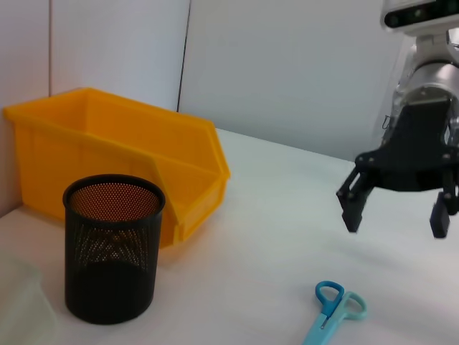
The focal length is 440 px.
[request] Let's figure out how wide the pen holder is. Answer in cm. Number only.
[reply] 7.5
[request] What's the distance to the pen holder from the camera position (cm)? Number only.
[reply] 34.7
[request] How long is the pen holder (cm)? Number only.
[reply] 12.8
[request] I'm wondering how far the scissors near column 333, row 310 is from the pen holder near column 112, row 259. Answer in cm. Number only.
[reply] 21.8
